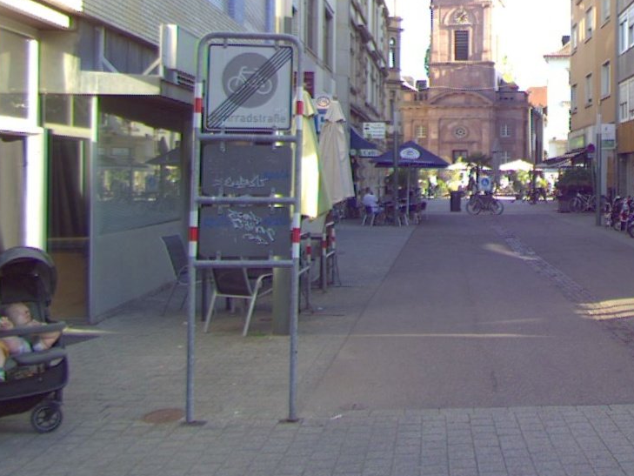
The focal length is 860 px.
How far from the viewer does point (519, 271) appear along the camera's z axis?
1430 cm

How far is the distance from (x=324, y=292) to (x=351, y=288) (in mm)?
670

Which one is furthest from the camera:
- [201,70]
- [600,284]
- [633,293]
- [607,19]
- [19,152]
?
[607,19]

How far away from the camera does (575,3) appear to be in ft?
146

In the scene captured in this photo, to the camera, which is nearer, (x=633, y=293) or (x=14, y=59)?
(x=14, y=59)

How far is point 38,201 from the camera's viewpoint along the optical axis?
10.3m

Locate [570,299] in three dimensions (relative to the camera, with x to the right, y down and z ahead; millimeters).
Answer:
(3286, 818, 10913)

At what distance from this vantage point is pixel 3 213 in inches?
393

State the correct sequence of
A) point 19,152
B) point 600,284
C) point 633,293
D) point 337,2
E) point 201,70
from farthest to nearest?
point 337,2 > point 600,284 > point 633,293 > point 19,152 > point 201,70

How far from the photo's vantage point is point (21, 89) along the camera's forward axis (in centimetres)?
1010

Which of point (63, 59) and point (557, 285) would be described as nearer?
point (63, 59)

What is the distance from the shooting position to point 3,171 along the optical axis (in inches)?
391

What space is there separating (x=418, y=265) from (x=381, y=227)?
431 inches

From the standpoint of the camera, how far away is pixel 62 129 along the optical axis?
33.7 ft

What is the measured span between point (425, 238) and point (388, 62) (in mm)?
41209

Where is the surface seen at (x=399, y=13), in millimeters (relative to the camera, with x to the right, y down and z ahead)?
(5864, -15485, 61180)

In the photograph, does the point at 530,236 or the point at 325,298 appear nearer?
the point at 325,298

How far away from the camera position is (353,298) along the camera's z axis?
11283 millimetres

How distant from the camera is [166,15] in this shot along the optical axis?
1281 cm

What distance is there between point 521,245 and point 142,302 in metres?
11.7

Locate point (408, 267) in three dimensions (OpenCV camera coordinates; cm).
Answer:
(157, 50, 1472)

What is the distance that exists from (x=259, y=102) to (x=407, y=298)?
18.3ft

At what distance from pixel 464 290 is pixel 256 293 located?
9.11 feet
